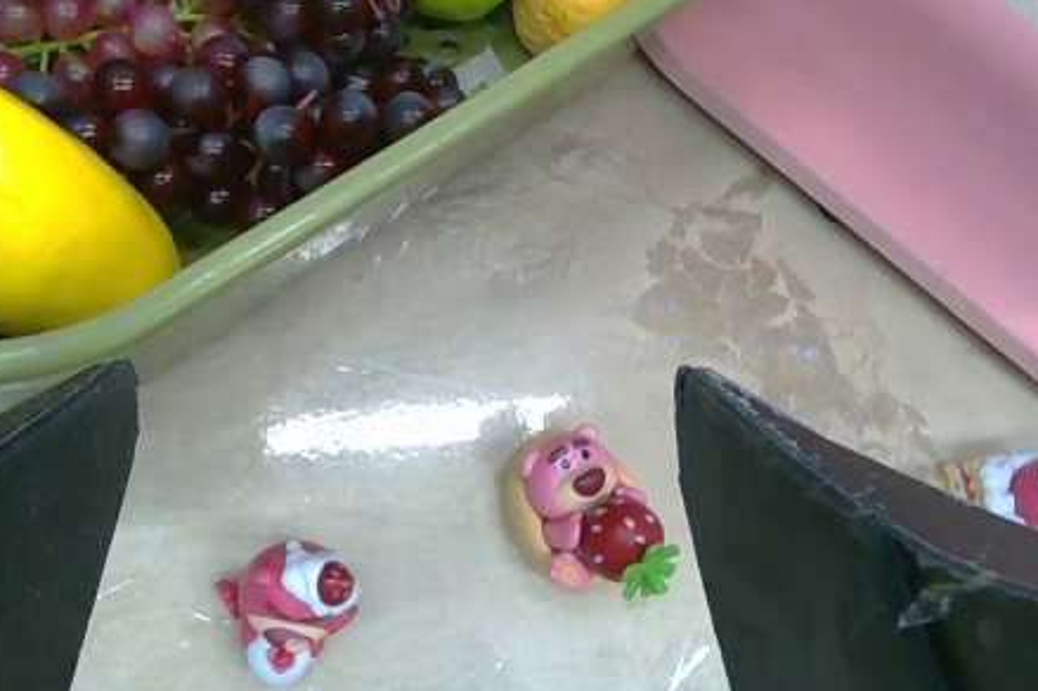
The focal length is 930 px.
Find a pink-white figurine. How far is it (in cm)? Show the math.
Position in the image: (292, 599)
Opposite edges: (249, 569), (323, 642)
Size in pixels = sqrt((323 - 249)^2 + (642 - 569)^2) = 104 px
Physical size ≈ 3.6 cm
Distance from the camera = focal length * physical size / size in pixels = 930 * 3.6 / 104 = 32.2 cm
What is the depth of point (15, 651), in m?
0.10
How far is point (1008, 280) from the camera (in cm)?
44.5
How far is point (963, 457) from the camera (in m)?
0.44
